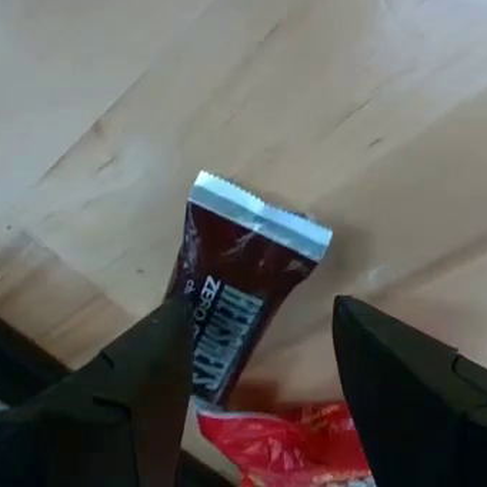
Is the pointing axis of your fingers within 2 cm of the red candy at x=289, y=437? Format: JSON
Answer:
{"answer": false}
For alignment with the dark brown candy bar at x=242, y=294, how should the TCP move across and up or down in its own frame, in centimetres? Format: JSON Count right and down as positive.
Answer:
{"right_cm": -0.6, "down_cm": -0.7}
How far ahead of the fingertips, in the direction they point, is the red candy at x=289, y=437, in centimetres? Format: JSON
Answer:
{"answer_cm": 0.7}
